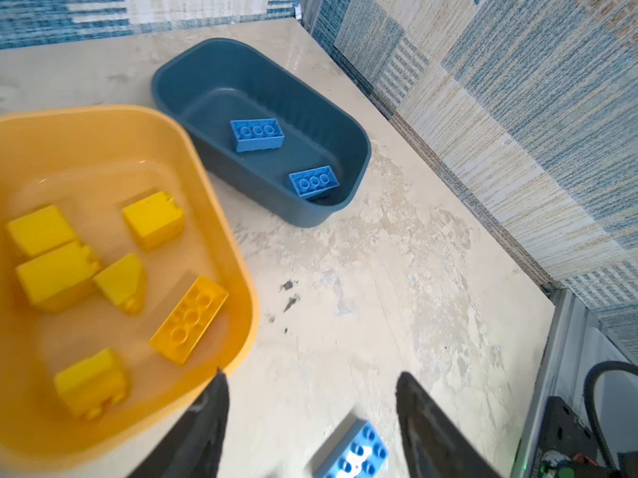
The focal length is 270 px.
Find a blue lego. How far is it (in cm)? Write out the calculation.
Position in the image: (256, 133)
Opposite edges: (234, 136), (282, 131)
Apparent span = √((282 − 234)² + (136 − 131)²) = 48 px
Actual span ≈ 6.6 cm
Distance = focal length × actual span / apparent span = 270 × 6.6 / 48 = 37.1 cm
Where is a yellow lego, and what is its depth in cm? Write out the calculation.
Position in the image: (174, 341)
Opposite edges: (174, 308), (205, 329)
Apparent span = √((205 − 174)² + (329 − 308)²) = 37 px
Actual span ≈ 3.1 cm
Distance = focal length × actual span / apparent span = 270 × 3.1 / 37 = 22.6 cm
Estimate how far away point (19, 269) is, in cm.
19.5
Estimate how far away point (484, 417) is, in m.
0.316
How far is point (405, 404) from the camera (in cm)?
8.6
